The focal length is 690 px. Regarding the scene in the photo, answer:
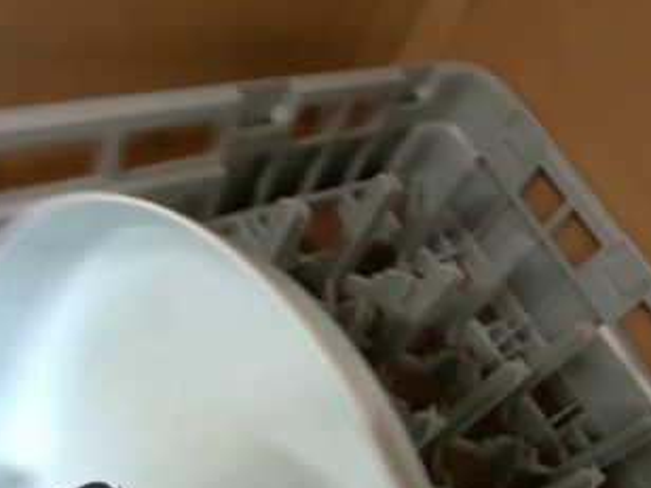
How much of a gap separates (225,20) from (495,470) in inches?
10.42

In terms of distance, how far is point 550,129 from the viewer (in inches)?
14.34

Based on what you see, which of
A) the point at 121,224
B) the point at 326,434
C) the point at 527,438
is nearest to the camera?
the point at 326,434

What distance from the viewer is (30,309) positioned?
8.27 inches

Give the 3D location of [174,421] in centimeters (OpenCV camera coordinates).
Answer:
(-3.8, 4.6, 18.7)

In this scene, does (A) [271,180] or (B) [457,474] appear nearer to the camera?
(B) [457,474]

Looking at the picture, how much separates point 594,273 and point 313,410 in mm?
255

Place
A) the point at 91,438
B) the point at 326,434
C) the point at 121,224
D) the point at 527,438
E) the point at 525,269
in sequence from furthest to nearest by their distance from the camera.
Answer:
1. the point at 525,269
2. the point at 527,438
3. the point at 91,438
4. the point at 121,224
5. the point at 326,434

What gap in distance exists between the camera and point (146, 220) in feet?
0.557

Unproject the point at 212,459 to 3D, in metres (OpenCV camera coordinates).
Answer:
(-0.028, 0.054, 0.178)

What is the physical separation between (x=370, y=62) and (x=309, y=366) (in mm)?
325

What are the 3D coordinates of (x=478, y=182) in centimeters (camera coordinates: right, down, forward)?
(9.1, -3.6, 39.9)

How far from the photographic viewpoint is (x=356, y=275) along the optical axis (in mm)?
367

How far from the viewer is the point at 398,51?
17.24 inches

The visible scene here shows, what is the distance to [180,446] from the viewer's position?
0.187 metres

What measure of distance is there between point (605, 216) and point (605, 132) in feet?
0.146

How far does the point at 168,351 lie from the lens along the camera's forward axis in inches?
7.26

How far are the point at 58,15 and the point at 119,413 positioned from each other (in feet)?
0.616

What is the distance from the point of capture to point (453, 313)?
0.382 m

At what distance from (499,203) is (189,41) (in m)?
0.186

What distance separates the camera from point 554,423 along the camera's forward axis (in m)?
0.363

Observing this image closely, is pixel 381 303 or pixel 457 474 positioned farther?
pixel 381 303

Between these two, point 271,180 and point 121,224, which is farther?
point 271,180
